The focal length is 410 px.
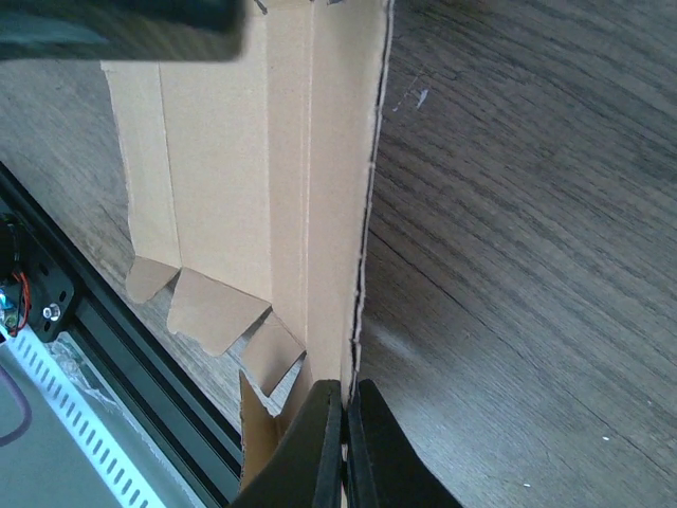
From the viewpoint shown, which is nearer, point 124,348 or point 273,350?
point 273,350

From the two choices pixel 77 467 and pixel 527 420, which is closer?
pixel 527 420

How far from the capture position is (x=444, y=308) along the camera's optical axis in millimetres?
244

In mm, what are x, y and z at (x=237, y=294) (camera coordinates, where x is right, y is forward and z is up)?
(-70, 291, -29)

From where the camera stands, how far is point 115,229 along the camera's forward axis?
0.349 metres

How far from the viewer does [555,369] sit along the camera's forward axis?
0.221 meters

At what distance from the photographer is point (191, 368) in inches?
12.54

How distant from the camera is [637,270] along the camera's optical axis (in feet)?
0.678

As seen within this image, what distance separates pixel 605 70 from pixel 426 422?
0.218 metres

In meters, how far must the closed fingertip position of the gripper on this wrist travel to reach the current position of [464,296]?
0.162

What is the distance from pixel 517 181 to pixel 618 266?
6.7cm

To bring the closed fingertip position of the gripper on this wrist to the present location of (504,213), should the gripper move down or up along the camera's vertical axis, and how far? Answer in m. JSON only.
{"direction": "up", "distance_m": 0.057}

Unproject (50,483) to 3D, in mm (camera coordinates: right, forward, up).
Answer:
(-263, 376, -211)

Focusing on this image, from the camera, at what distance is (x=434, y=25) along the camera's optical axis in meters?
0.245

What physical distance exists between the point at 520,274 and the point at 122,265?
1.008ft

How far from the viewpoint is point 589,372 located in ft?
0.705

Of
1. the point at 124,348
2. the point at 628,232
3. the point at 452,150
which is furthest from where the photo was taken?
the point at 124,348

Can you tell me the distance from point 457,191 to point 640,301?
0.108 meters

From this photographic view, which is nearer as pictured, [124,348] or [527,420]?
[527,420]

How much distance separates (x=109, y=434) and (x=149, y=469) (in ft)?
0.165

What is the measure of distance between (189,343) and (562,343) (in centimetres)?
25.5

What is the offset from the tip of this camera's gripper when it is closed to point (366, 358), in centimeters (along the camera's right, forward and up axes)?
(1.8, 16.7, -3.2)

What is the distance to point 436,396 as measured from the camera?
246mm

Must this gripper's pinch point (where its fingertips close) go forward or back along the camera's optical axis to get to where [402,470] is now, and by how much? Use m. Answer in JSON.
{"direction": "back", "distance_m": 0.039}

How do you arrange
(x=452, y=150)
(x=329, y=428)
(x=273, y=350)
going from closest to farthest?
(x=329, y=428), (x=452, y=150), (x=273, y=350)

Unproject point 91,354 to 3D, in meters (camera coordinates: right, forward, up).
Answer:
(-0.216, 0.361, -0.088)

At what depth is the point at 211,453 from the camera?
1.016 ft
